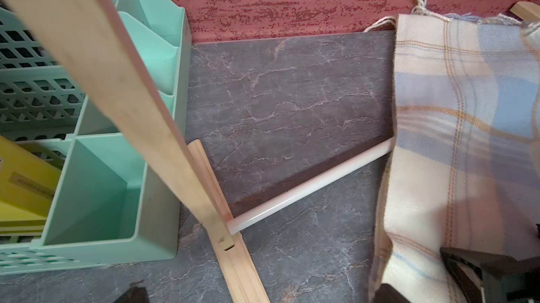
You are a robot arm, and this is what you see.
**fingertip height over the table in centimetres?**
14.4 cm

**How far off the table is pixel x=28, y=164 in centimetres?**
9.9 cm

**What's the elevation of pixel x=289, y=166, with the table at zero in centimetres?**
0.0 cm

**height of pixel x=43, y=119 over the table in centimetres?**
2.2 cm

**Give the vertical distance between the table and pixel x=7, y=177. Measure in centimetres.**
10.8 cm

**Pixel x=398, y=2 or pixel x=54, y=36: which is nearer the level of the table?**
Pixel x=398, y=2

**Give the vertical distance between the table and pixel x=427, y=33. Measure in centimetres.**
1.7 cm

